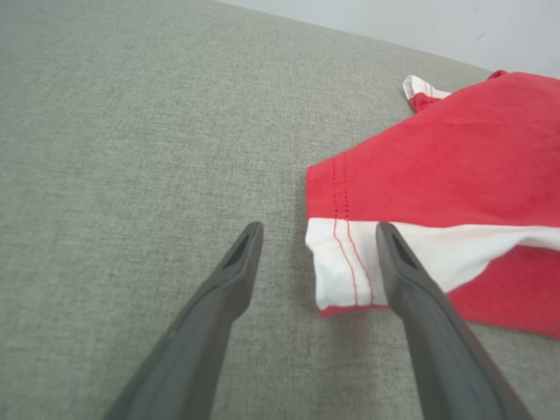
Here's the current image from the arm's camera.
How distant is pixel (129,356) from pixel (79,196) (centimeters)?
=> Roughly 6.7 centimeters in a straight line.
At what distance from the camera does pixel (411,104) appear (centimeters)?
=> It's about 19.0 centimeters away.
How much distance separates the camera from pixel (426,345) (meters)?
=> 0.062 meters from the camera.
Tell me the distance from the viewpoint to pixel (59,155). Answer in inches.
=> 5.2 inches, roughly.
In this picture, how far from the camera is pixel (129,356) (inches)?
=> 3.7 inches or so.
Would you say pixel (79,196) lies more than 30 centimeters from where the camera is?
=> no
